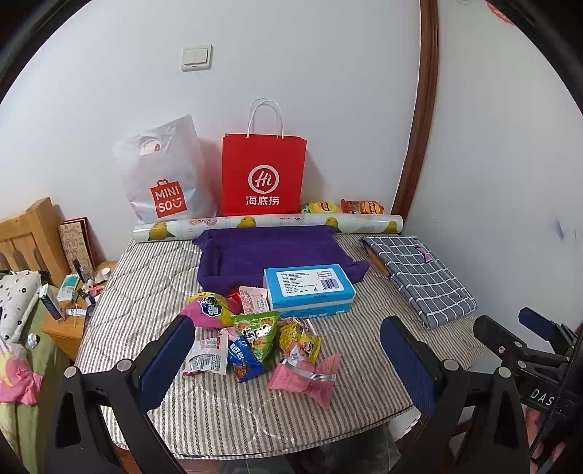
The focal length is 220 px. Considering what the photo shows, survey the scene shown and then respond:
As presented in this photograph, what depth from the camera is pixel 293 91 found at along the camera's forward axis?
0.551 m

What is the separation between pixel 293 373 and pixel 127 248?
545 millimetres

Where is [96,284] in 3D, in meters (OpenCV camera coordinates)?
(-0.697, 0.112, 0.589)

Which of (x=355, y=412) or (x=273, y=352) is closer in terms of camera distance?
(x=355, y=412)

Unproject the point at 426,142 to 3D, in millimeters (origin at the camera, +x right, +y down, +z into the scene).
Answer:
(539, -432, 670)

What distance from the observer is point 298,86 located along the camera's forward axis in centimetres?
54.3

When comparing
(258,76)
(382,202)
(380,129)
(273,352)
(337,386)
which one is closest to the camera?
(337,386)

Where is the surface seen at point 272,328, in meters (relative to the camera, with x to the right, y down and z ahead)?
(-0.023, 0.107, 0.305)

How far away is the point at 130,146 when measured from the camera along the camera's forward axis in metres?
0.409

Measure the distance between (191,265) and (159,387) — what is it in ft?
1.523

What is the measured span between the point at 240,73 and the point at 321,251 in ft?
1.880

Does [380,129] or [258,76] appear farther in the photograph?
[380,129]

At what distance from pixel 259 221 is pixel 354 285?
11.78 inches

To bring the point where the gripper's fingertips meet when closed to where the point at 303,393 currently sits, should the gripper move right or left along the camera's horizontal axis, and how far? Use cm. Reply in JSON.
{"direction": "right", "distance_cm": 2.3}

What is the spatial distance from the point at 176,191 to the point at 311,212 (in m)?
0.416

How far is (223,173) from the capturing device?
55.7 cm

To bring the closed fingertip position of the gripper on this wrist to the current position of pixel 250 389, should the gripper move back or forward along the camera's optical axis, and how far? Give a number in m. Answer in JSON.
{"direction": "forward", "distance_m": 0.146}

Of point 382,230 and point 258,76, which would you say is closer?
point 258,76

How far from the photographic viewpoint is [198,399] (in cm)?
24.8

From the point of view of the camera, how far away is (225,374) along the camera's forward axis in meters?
0.278

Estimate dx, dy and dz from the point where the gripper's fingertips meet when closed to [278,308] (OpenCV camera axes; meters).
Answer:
(-0.015, 0.057, 0.236)

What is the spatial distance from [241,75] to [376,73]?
454 millimetres

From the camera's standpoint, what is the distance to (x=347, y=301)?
1.321ft

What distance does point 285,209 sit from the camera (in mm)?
658

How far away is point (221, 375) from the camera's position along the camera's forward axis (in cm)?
28.8

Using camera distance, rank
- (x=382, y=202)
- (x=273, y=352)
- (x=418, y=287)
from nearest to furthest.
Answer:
(x=273, y=352) < (x=418, y=287) < (x=382, y=202)

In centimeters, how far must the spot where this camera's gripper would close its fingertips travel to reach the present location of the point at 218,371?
22.0
